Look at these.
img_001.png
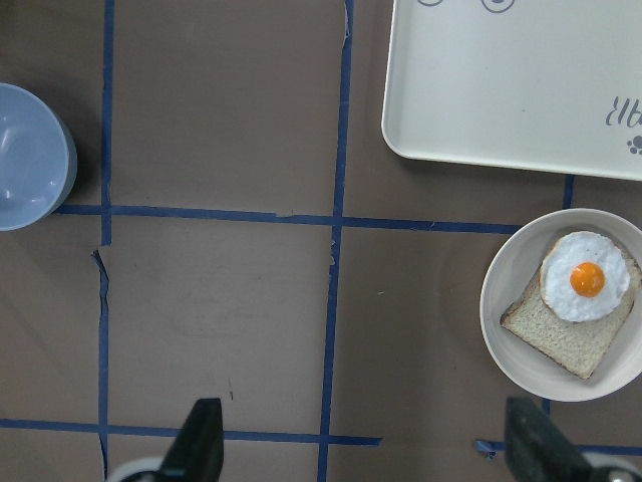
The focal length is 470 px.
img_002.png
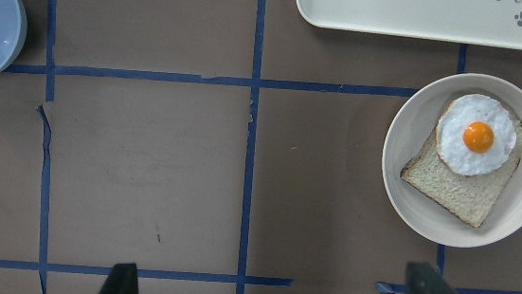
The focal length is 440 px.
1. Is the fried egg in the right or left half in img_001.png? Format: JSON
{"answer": "right"}
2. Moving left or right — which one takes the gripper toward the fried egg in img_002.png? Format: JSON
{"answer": "right"}
